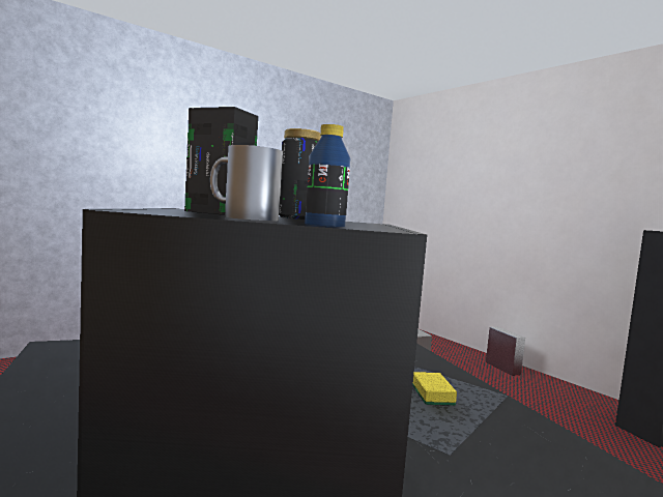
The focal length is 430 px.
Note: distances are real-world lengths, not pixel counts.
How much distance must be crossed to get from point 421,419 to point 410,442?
96mm

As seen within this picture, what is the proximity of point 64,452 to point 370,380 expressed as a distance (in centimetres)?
50.9

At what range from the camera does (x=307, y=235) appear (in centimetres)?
51.0

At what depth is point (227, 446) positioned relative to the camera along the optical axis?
1.751 feet

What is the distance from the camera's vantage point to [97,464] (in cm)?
53.3

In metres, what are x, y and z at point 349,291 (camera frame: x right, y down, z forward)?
(0.022, 0.052, 0.517)

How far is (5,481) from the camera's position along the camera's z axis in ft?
1.954

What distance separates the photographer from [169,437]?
1.744ft

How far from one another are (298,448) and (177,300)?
9.31 inches

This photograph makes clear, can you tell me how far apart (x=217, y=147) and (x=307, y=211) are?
203 millimetres

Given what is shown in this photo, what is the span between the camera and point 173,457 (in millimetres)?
534

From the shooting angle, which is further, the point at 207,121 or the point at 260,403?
the point at 207,121

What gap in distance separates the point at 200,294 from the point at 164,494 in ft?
0.851

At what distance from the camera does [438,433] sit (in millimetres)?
817

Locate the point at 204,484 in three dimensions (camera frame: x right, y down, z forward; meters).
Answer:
(-0.159, 0.295, 0.538)

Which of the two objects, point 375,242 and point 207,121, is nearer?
point 375,242

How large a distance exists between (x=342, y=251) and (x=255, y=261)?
4.11 inches

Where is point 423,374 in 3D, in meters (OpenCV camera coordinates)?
(0.219, 0.300, 1.026)

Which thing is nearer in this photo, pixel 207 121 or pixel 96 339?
pixel 96 339

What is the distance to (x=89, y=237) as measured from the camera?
0.506 meters

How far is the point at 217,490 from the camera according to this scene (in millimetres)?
539
